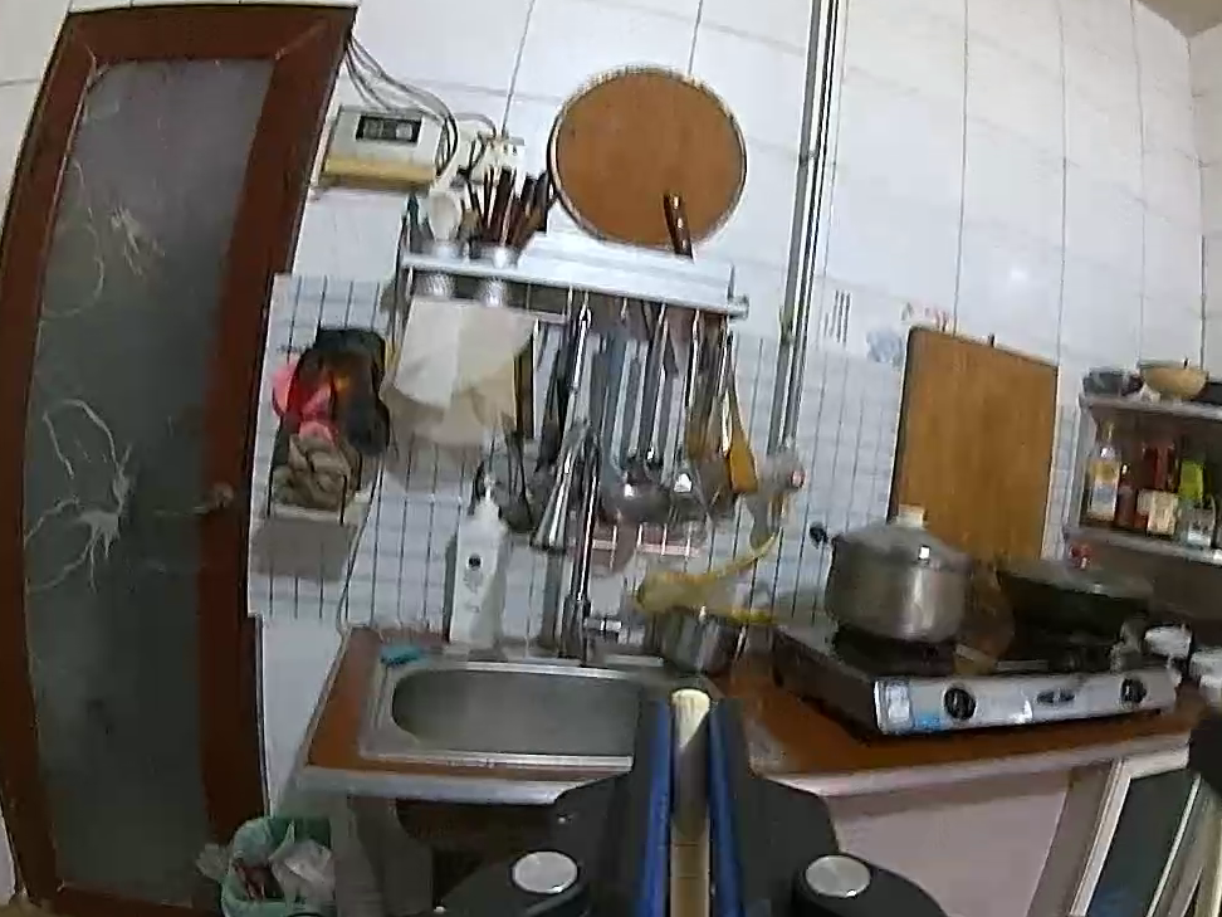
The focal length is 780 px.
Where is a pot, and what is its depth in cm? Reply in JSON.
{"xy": [893, 580], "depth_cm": 115.5}
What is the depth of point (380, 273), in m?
1.204
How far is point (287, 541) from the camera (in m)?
1.224
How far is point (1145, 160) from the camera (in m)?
1.734
